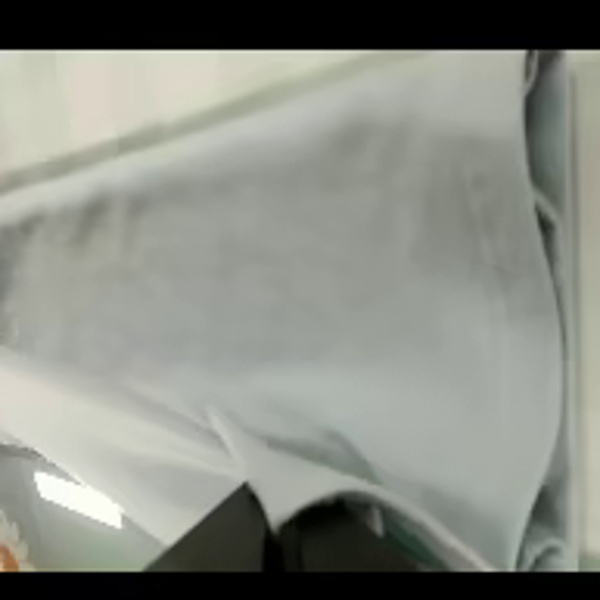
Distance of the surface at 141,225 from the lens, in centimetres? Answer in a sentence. The distance from the camera to the surface at 141,225 is 33.5 cm.
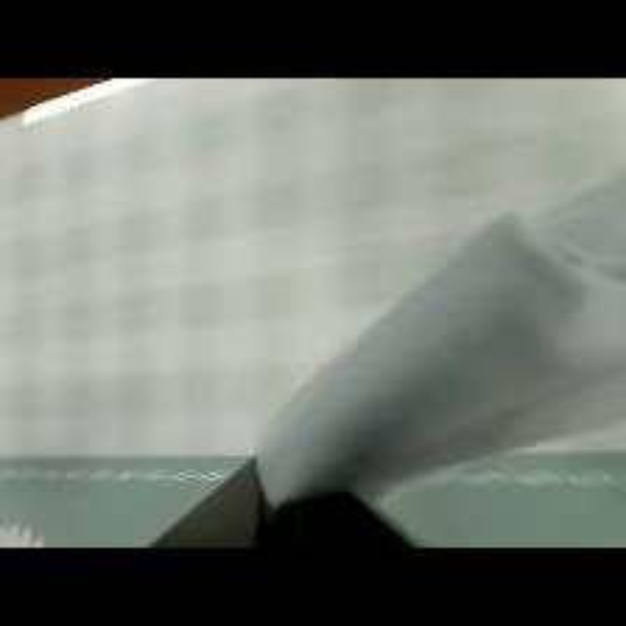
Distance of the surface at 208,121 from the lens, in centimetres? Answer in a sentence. The distance from the camera to the surface at 208,121 is 59.9 cm.
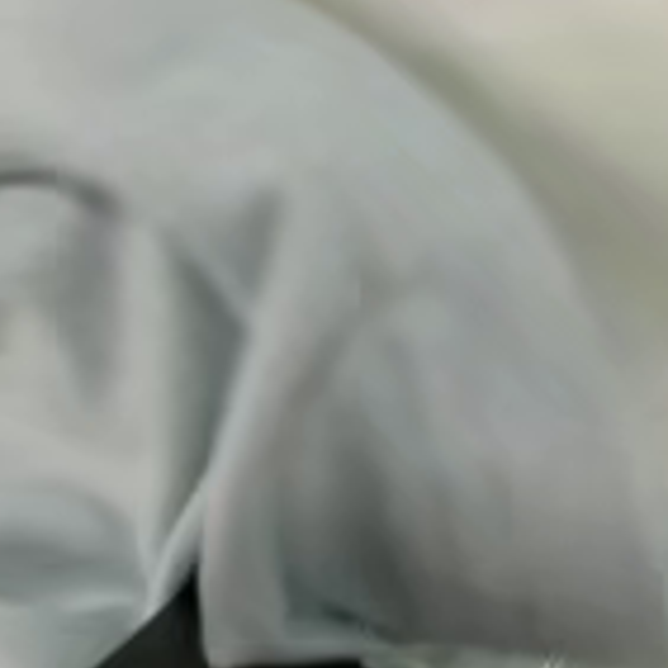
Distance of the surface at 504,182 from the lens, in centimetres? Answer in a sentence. The distance from the camera to the surface at 504,182 is 14.8 cm.
